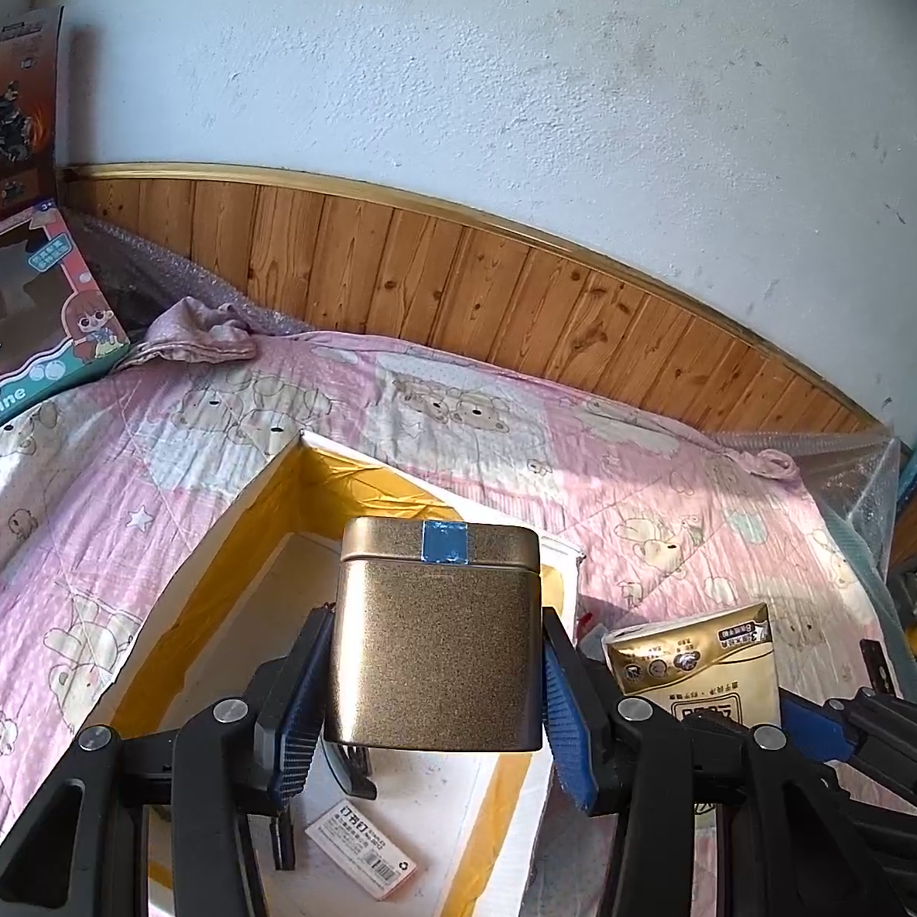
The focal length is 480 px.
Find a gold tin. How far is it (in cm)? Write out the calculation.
Position in the image: (438, 644)
Endpoints: (334, 631), (542, 641)
Size in the image = √((542 − 334)² + (641 − 631)²) = 208 px
Actual size ≈ 4.5 cm
Depth = focal length × actual size / size in the image = 480 × 4.5 / 208 = 10.4 cm
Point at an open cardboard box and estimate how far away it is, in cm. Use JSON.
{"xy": [247, 528], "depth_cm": 30.8}
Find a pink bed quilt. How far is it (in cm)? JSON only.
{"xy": [46, 559], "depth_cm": 31.3}
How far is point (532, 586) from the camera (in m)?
0.10
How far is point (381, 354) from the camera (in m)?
0.64
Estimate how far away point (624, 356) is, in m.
0.67
